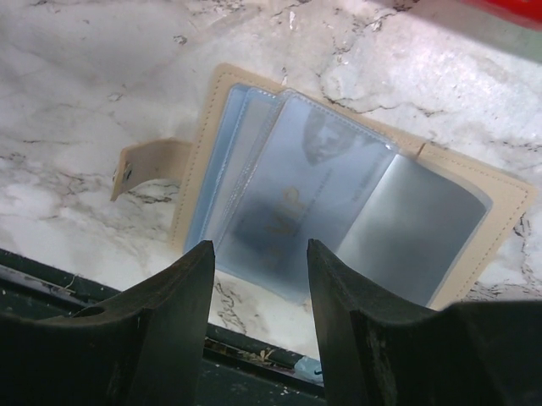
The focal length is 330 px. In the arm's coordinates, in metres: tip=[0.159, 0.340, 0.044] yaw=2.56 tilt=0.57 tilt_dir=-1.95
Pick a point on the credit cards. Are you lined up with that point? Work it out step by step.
Credit cards: pixel (292, 207)
Going straight down, the gripper lands at: (266, 232)
Gap right in the image ≈ 0.014 m
Gap up in the image ≈ 0.014 m
Image right, in the arm's axes = (cos(yaw), sin(yaw)) = (cos(2.56), sin(2.56)) = (-0.836, 0.549)
Image up, in the arm's axes = (-sin(yaw), cos(yaw)) = (-0.549, -0.836)
Move = gap right × image right + gap up × image up = 0.014 × (-0.836, 0.549) + 0.014 × (-0.549, -0.836) = (-0.019, -0.004) m
Goal = tip + move = (0.159, 0.340) + (-0.019, -0.004) = (0.140, 0.336) m
Distance to move = √((-0.019)² + (-0.004)²) = 0.019 m
Lined up (within 0.02 m)? 0.019 < 0.02, so yes
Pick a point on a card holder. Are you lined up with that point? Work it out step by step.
Card holder: pixel (356, 203)
Going straight down, the gripper lands at: (266, 232)
Gap right in the image ≈ 0.043 m
Gap up in the image ≈ 0.016 m
Image right, in the arm's axes = (cos(yaw), sin(yaw)) = (cos(2.56), sin(2.56)) = (-0.836, 0.549)
Image up, in the arm's axes = (-sin(yaw), cos(yaw)) = (-0.549, -0.836)
Move = gap right × image right + gap up × image up = 0.043 × (-0.836, 0.549) + 0.016 × (-0.549, -0.836) = (-0.045, 0.010) m
Goal = tip + move = (0.159, 0.340) + (-0.045, 0.010) = (0.114, 0.350) m
Distance to move = √((-0.045)² + 0.010²) = 0.046 m
Lined up (within 0.02 m)? 0.046 ≥ 0.02, so no
